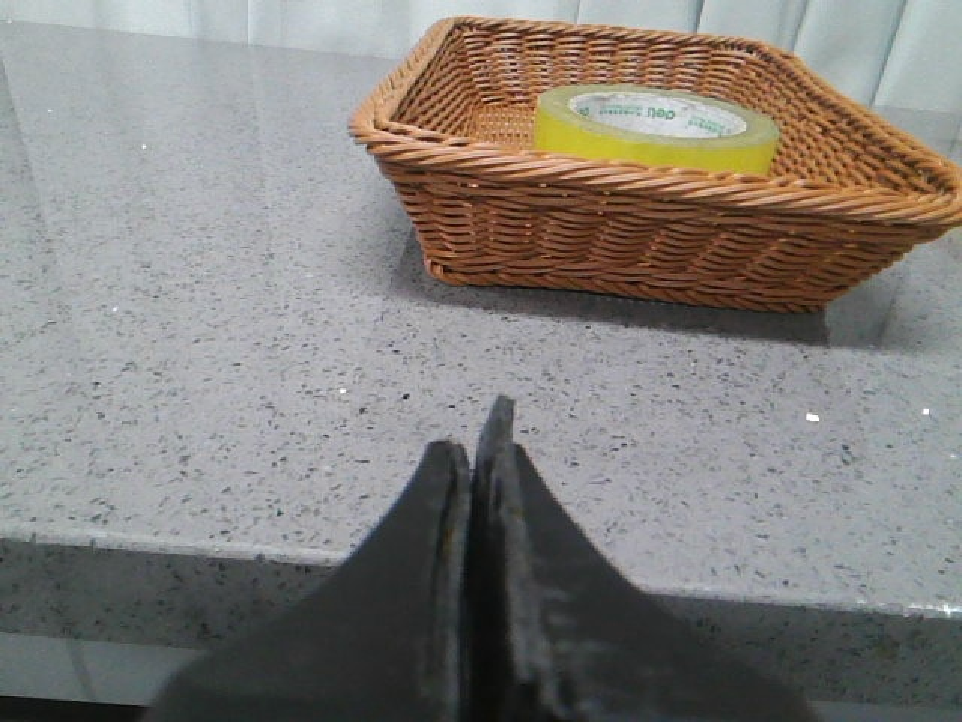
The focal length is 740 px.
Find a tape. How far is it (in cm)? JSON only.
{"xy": [579, 127], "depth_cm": 30.8}
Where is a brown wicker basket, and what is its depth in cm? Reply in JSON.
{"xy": [505, 214], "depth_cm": 27.5}
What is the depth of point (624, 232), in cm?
27.7
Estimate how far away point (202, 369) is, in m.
0.247
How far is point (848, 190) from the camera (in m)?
0.258
